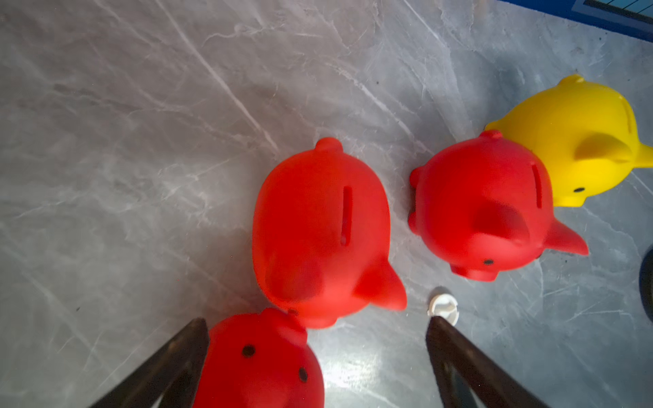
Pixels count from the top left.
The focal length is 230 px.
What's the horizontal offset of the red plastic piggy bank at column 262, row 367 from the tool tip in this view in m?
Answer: 0.033 m to the left, approximately.
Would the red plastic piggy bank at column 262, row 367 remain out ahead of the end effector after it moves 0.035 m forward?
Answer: No.
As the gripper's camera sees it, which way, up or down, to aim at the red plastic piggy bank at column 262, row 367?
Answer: Down from the camera's view.
